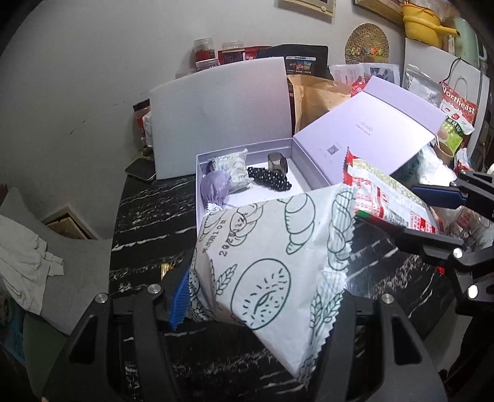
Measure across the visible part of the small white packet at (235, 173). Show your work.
True span ≈ 7.7 cm
Edges: (229, 153), (240, 189)
Span in pixels = √((240 - 229)² + (189 - 153)²) = 38 px
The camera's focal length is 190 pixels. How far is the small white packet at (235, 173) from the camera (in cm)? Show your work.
Distance from the camera = focal length · true span / span in pixels = 190 · 7.7 / 38 = 38.5 cm
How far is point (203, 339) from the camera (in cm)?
19.9
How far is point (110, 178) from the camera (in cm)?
61.1
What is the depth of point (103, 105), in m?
0.436
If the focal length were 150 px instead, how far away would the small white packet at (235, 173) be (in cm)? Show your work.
Distance from the camera = focal length · true span / span in pixels = 150 · 7.7 / 38 = 30.4 cm
